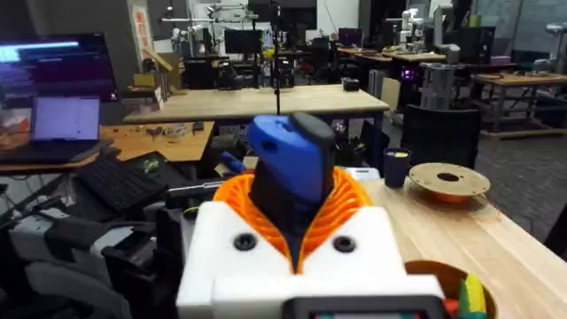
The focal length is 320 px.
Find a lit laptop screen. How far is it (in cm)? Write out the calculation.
Location: (66, 120)
Edge pixels: (32, 119), (98, 119)
Size in the image = 98 − 32 = 66 px
True size ≈ 37.9 cm
Distance = focal length × true size ÷ size in the image = 320 × 37.9 ÷ 66 = 183.8 cm
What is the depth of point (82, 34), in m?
1.825
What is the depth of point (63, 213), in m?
0.478
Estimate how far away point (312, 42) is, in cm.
574.0
